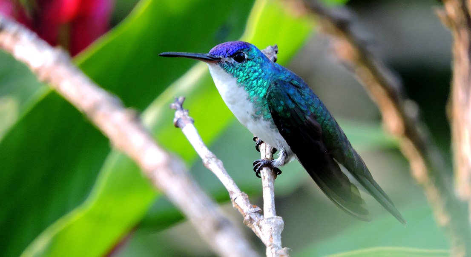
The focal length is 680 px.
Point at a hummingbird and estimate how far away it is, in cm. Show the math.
Pixel: (290, 124)
Edges: (213, 48), (405, 224)
Size in the image = √((405 - 213)² + (224 - 48)²) = 260 px
Actual size ≈ 8.3 cm
Distance from the camera = focal length · actual size / size in the image = 680 · 8.3 / 260 = 21.7 cm
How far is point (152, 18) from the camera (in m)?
0.255
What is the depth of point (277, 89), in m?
0.217
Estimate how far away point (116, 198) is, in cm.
22.3
